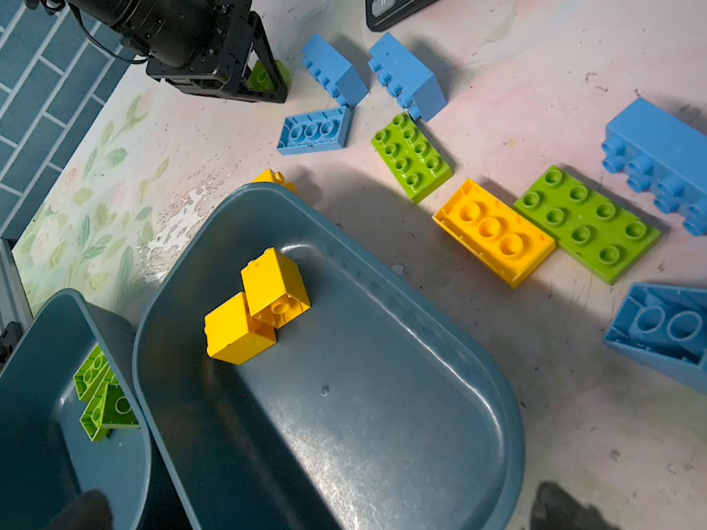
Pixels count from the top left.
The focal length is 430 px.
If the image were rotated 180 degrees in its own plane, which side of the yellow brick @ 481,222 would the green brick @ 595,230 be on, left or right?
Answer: left
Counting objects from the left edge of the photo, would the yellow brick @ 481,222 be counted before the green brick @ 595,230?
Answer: yes
